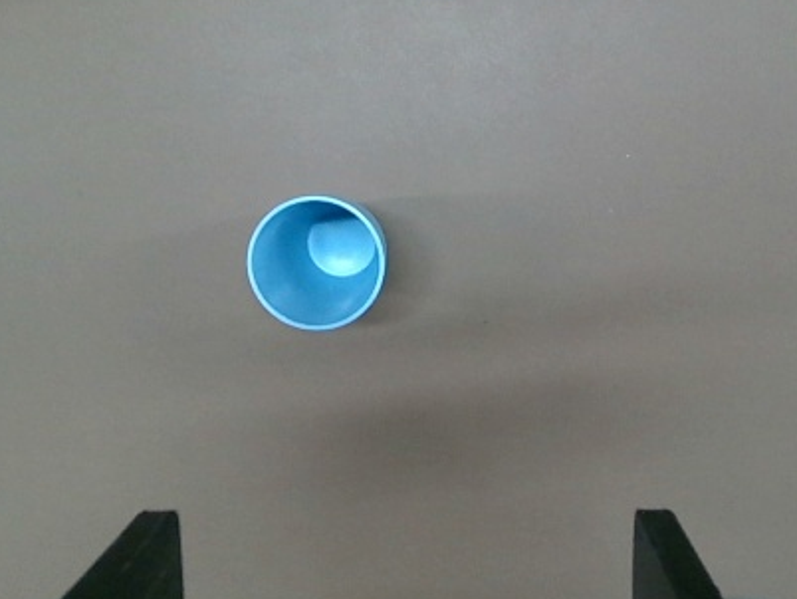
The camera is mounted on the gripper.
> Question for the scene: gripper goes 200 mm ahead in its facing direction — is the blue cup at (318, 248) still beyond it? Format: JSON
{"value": true}
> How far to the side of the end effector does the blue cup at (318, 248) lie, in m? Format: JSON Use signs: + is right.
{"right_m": -0.090}
